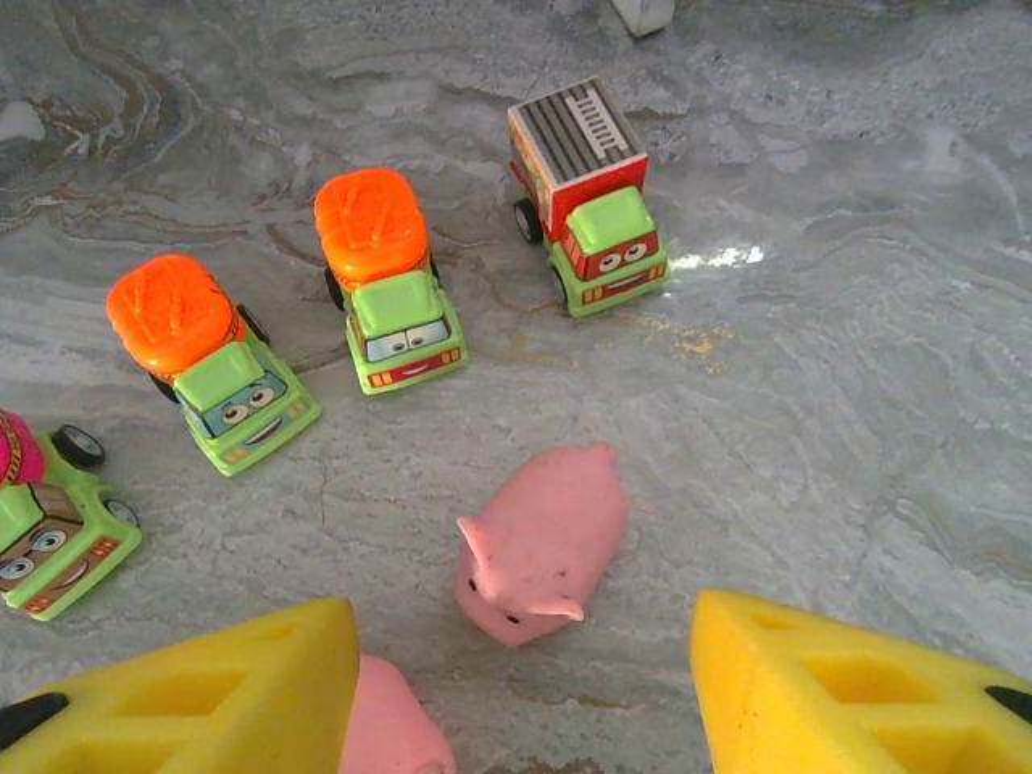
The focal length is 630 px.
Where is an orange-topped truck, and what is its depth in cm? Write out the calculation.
Pixel: (202, 347)
Opposite edges: (141, 267), (275, 446)
Span in the image = sqrt((275 - 141)**2 + (446 - 267)**2) = 224 px
Real span ~ 5.4 cm
Depth = focal length * real span / span in the image = 630 * 5.4 / 224 = 15.2 cm
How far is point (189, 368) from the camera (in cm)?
14.8
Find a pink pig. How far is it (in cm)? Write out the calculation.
Pixel: (539, 549)
Opposite edges: (466, 614), (620, 484)
Span in the image = sqrt((620 - 466)**2 + (614 - 484)**2) = 202 px
Real span ~ 4.5 cm
Depth = focal length * real span / span in the image = 630 * 4.5 / 202 = 14.0 cm
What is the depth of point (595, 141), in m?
0.15
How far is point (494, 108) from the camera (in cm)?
20.4
